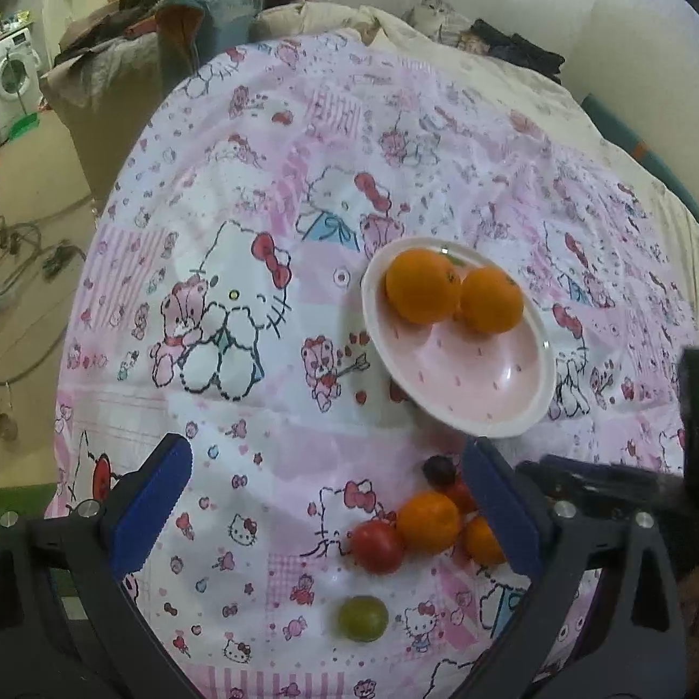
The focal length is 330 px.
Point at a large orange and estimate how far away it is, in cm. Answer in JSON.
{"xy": [420, 282], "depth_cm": 23.7}
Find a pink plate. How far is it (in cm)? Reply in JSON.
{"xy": [480, 384], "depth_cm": 26.0}
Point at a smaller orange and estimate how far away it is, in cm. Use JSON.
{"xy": [429, 518], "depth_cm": 17.7}
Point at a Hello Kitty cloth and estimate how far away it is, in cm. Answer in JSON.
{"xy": [217, 319], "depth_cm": 21.1}
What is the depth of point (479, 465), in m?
0.095
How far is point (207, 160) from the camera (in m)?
0.290
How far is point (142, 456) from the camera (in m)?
0.171
